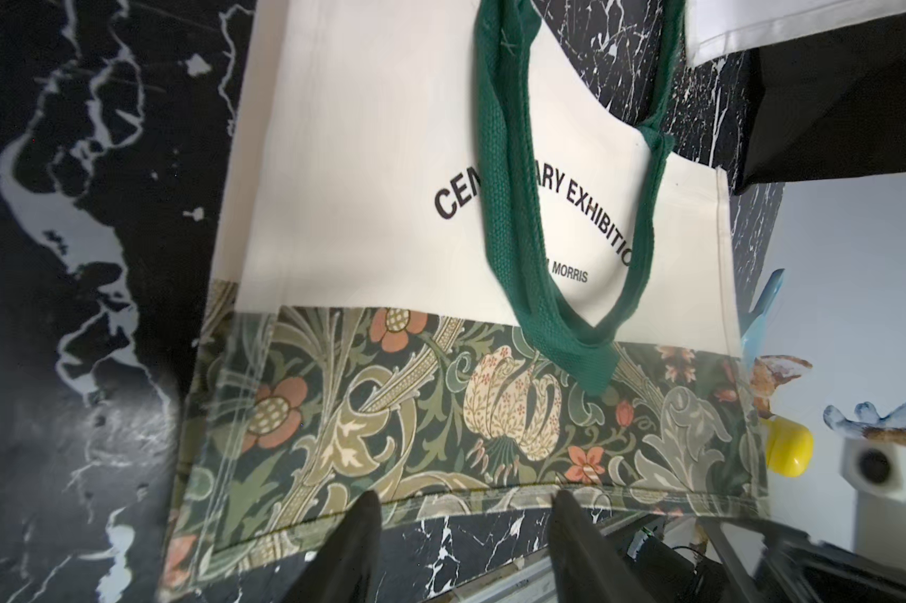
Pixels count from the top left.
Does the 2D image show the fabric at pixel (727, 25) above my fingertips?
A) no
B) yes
B)
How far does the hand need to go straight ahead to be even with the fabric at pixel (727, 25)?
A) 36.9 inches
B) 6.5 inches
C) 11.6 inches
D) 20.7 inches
C)
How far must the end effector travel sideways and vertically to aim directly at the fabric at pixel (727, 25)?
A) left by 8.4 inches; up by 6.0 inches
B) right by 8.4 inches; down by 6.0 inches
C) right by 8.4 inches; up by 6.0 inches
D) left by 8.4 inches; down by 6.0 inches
C)
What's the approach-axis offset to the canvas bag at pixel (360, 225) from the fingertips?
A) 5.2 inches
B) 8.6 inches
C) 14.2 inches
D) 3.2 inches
D)
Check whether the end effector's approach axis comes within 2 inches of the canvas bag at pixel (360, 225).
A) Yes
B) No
B)
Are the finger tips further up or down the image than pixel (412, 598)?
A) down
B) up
B)
